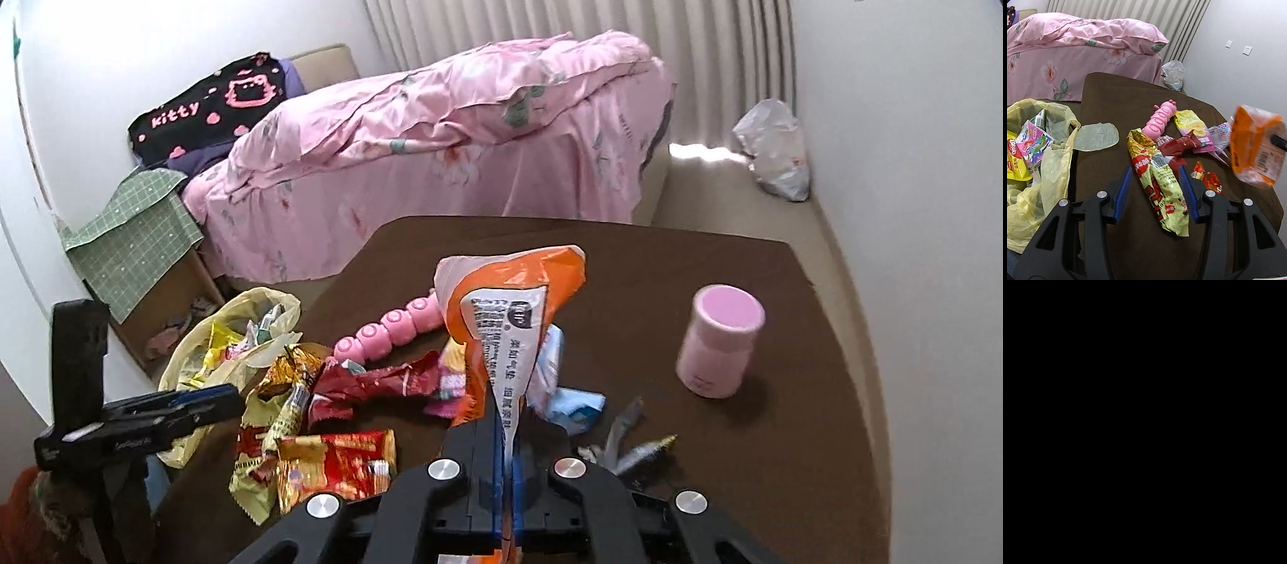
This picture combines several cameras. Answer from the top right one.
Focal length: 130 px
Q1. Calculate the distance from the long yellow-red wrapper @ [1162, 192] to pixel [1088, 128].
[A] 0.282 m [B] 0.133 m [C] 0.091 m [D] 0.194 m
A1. B

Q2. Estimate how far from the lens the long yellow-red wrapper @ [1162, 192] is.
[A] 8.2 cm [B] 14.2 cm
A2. B

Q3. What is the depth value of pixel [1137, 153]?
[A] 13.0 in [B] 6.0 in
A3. B

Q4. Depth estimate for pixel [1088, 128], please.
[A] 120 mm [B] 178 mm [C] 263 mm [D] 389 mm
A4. B

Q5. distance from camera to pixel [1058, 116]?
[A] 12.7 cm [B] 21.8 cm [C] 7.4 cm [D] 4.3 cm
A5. B

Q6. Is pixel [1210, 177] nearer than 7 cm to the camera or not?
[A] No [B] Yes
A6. A

